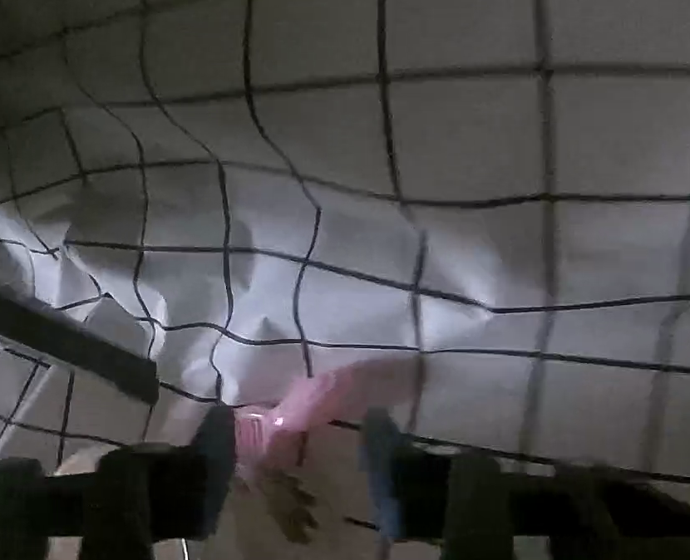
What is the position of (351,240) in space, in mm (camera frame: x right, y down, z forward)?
(2, -13, 208)

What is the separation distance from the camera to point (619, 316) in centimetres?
17.8

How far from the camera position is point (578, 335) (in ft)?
0.61

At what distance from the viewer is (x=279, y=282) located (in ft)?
0.78

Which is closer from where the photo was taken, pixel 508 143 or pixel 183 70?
pixel 508 143

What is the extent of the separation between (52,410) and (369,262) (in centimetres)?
18.7

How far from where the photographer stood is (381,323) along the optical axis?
219 millimetres

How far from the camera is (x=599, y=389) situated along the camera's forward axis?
19.7cm

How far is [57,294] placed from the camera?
294 millimetres

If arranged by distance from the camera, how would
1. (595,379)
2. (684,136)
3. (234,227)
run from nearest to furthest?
(684,136) → (595,379) → (234,227)

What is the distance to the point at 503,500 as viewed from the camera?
0.263ft

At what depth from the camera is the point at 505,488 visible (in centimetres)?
8.4

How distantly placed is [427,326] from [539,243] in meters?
0.05

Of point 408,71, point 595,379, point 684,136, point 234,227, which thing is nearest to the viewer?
point 684,136

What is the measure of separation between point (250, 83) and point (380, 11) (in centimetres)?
5.0

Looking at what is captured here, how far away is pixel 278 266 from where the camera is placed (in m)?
0.24

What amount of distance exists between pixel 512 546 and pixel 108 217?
25.3 cm

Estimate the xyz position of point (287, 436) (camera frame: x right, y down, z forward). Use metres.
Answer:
(-0.023, 0.064, 0.247)

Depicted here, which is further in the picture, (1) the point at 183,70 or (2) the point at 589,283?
(1) the point at 183,70

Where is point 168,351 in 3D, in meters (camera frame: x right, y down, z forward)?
(-0.077, 0.031, 0.265)

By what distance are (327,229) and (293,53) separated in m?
0.06

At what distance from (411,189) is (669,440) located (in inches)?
4.82
